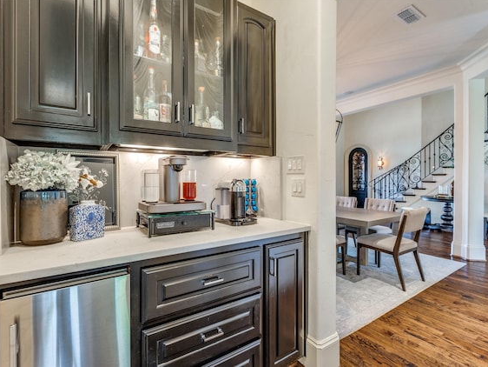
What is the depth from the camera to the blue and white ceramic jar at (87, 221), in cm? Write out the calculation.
Opposite edges: (86, 200), (86, 240)
True size across the view ≈ 21.7 cm
Size in the image = 240 - 200 = 40 px
Focal length ≈ 260 px
Distance = focal length * true size / size in the image = 260 * 21.7 / 40 = 141.1 cm
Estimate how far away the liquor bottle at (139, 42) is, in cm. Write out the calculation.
Opposite edges: (140, 23), (139, 57)
True size across the view ≈ 19.7 cm
Size in the image = sqrt((140 - 139)^2 + (57 - 23)^2) = 34 px
Distance = focal length * true size / size in the image = 260 * 19.7 / 34 = 150.6 cm
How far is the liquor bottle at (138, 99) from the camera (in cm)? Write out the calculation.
Opposite edges: (136, 74), (137, 119)
True size across the view ≈ 25.7 cm
Size in the image = sqrt((137 - 136)^2 + (119 - 74)^2) = 45 px
Distance = focal length * true size / size in the image = 260 * 25.7 / 45 = 148.5 cm
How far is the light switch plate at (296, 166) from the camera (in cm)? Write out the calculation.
Opposite edges: (286, 164), (305, 164)
True size across the view ≈ 14.3 cm
Size in the image = 305 - 286 = 19 px
Distance = focal length * true size / size in the image = 260 * 14.3 / 19 = 195.7 cm
